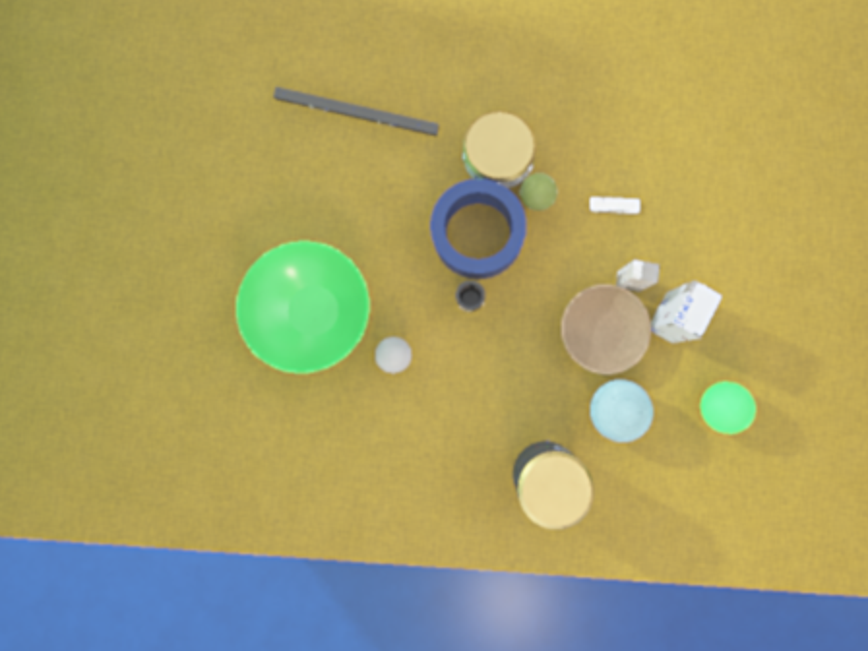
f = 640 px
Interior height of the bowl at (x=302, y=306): 4.5 centimetres
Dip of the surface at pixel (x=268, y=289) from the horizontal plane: 40 degrees
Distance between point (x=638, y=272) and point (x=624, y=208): 11.3 centimetres
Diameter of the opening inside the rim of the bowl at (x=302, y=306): 14.2 centimetres
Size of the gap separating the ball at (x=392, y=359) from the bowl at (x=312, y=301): 2.3 centimetres
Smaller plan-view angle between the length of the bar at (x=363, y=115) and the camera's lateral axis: 13 degrees
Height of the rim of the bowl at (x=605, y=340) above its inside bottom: 2.6 centimetres
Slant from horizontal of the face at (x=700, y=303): 0 degrees
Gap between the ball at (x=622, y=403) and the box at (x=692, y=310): 6.7 centimetres
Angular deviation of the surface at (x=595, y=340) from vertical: 88 degrees
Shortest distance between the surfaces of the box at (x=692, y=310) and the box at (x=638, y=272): 3.0 centimetres
